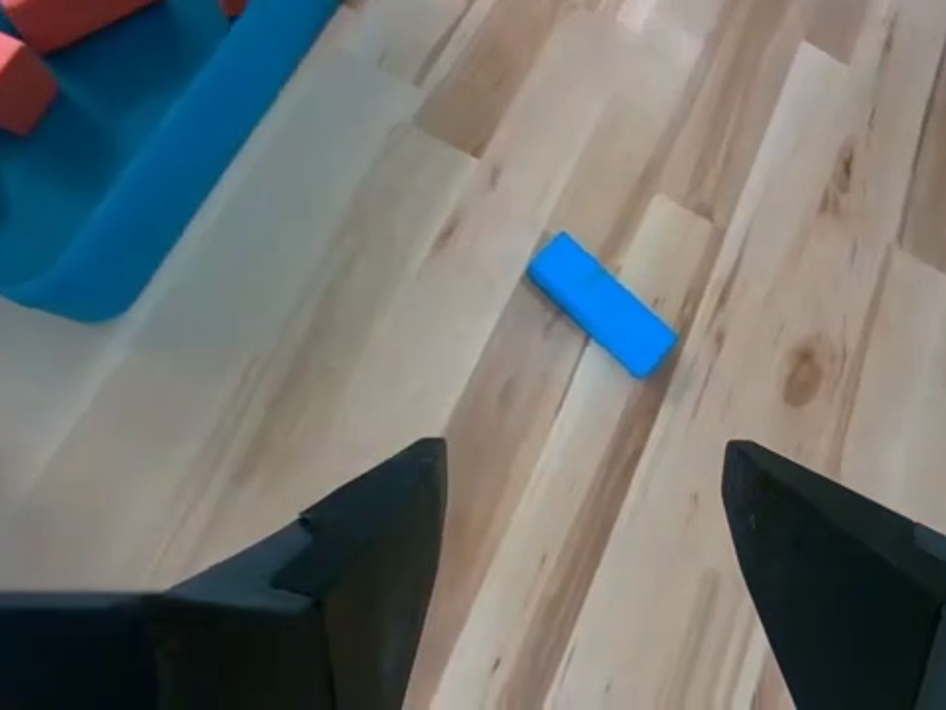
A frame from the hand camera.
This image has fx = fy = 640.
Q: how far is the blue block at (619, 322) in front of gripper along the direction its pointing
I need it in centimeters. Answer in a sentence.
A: Ignoring sideways offset, the blue block at (619, 322) is ahead of the fingertips along the tool axis by 19.0 cm.
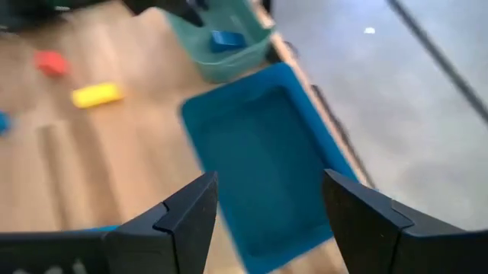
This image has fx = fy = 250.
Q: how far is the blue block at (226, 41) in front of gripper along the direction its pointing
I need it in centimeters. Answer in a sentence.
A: Ignoring sideways offset, the blue block at (226, 41) is ahead of the fingertips along the tool axis by 38.3 cm.
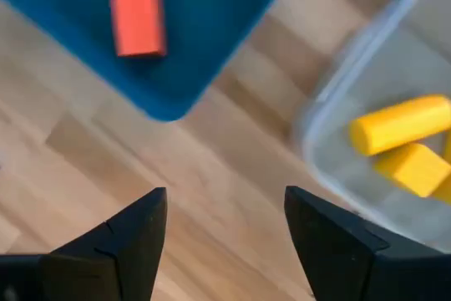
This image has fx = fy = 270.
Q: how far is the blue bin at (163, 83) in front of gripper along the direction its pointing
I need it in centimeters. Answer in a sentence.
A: Ignoring sideways offset, the blue bin at (163, 83) is ahead of the fingertips along the tool axis by 14.0 cm.
